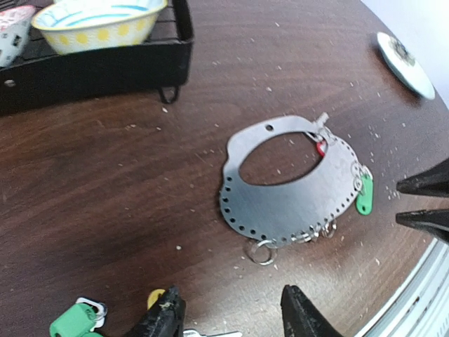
On which side should I place a label so it stays clear of the green-tagged key at pixel <363, 203>, right or left?
Answer: left
Which of the gripper's sides, right or left, faces away from the green-tagged key at pixel <363, 203> from the wrist camera's view?
Answer: left
